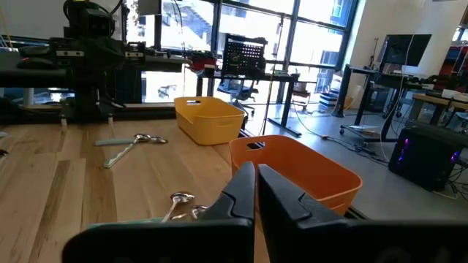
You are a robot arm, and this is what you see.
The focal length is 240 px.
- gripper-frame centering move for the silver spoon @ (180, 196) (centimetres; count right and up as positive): [-10, -18]
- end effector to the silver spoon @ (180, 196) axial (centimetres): 22
